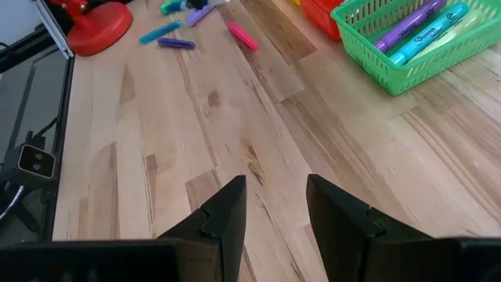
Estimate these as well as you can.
(1) Would a stick that only spans the distance from the camera to the pink marker located at (237, 30) be long enough to touch the blue marker located at (432, 31) from the camera?
Solution: yes
(2) If a fog effect that thickens with distance were added to this image, which of the blue marker located at (432, 31) or the pink marker located at (237, 30) would look more washed out?
Solution: the pink marker
(3) Seen from the reverse side of a transparent slide of this photo, which side of the blue marker located at (432, 31) is the pink marker located at (237, 30) on: left or right?
Solution: right
(4) With a barrier placed midway between the blue marker located at (432, 31) and the pink marker located at (237, 30), which side of it in the image, right or left, would the arm reach to grab the pink marker located at (237, 30)?
Solution: left
